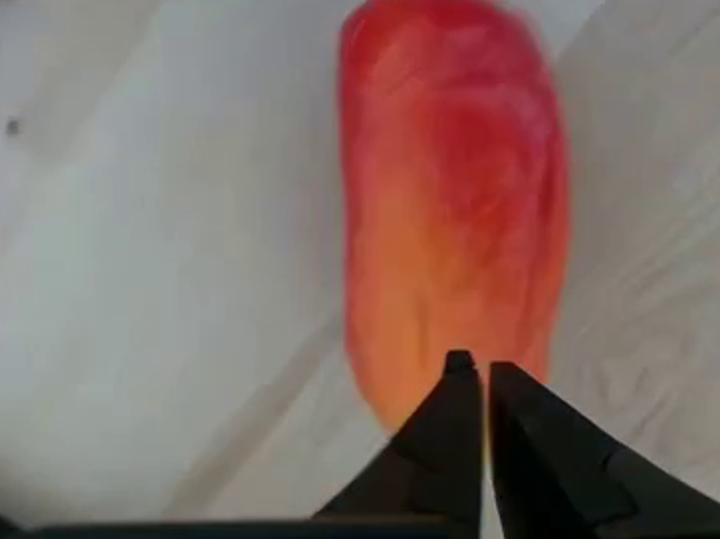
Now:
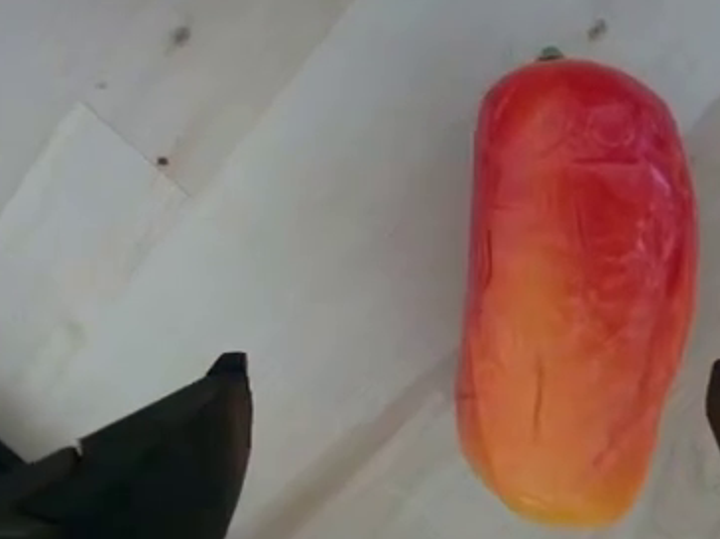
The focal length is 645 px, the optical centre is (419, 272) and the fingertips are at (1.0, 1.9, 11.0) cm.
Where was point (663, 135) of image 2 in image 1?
[527, 55]
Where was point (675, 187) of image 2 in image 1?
[543, 107]
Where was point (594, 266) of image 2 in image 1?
[463, 197]
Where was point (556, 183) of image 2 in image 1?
[419, 112]
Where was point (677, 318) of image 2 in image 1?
[554, 242]
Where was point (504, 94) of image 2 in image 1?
[359, 23]
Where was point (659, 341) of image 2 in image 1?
[539, 267]
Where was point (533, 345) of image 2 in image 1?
[411, 282]
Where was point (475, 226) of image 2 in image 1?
[344, 168]
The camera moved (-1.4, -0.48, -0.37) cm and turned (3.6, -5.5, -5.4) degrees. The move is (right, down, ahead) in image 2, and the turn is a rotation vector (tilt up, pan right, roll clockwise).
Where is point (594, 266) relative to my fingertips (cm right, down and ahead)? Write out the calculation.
In image 1: (463, 197)
Lens distortion: small
Without the rotation = (463, 197) rotated by (-3.6, 5.5, 5.4) degrees = (530, 245)
Disparity in x = 530 − 594 = -64 px
Pixels from centre = 530 − 419 = 111 px
Depth = (focal length × move right − pixels from centre × move ahead) / disparity = (645 × (-1.4) − 111 × (-0.37)) / (-64) = (-903 − (-41.07)) / (-64) = -861.93 / (-64) = 13.5 cm
Right of the camera = (x − centre x) × depth / focal length = (594 − 419) × 13.5 / 645 = 3.7 cm
Down from the camera = (y − centre y) × depth / focal length = (266 − 272) × 13.5 / 645 = -0.1 cm
From the fingertips = (right, down, depth) − fingertips = (3.7, -0.1, 13.5) − (1.0, 1.9, 11.0) = (2.7, -2.0, 2.5) cm
If I closed now, would that point be between the fingertips? no
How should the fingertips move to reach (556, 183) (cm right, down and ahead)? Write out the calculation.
In image 1: (419, 112)
Lens distortion: small
Without the rotation = (419, 112) rotated by (-3.6, 5.5, 5.4) degrees = (494, 157)
Disparity in x = 494 − 556 = -62 px
Pixels from centre = 494 − 419 = 75 px
Depth = (focal length × move right − pixels from centre × move ahead) / disparity = (645 × (-1.4) − 75 × (-0.37)) / (-62) = (-903 − (-27.75)) / (-62) = -875.25 / (-62) = 14.1 cm
Right of the camera = (x − centre x) × depth / focal length = (556 − 419) × 14.1 / 645 = 3.0 cm
Down from the camera = (y − centre y) × depth / focal length = (183 − 272) × 14.1 / 645 = -1.9 cm
From the fingertips = (right, down, depth) − fingertips = (3.0, -1.9, 14.1) − (1.0, 1.9, 11.0) = (2.0, -3.8, 3.1) cm
If I closed now, would that point be between the fingertips? no
